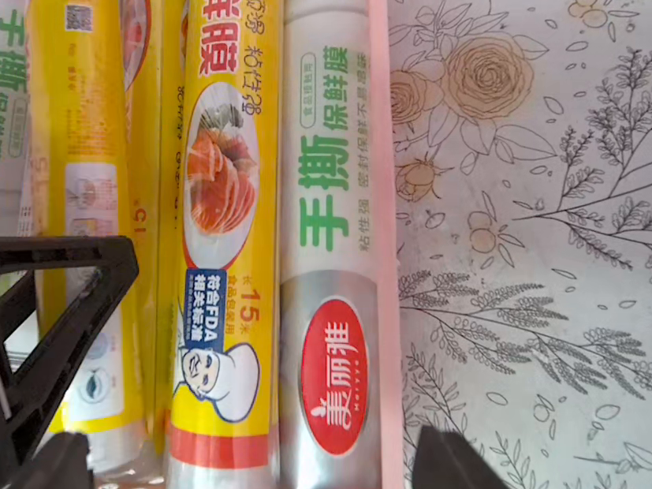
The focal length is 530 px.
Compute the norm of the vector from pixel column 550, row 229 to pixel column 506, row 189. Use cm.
2.3 cm

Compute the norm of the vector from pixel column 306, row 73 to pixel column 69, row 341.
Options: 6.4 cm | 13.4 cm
13.4 cm

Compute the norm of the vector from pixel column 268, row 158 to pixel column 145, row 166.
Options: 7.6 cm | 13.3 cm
7.6 cm

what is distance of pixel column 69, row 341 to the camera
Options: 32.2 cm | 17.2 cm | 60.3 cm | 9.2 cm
17.2 cm

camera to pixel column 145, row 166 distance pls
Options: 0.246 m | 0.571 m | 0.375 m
0.246 m

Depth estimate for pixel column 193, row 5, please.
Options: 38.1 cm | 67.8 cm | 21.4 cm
21.4 cm

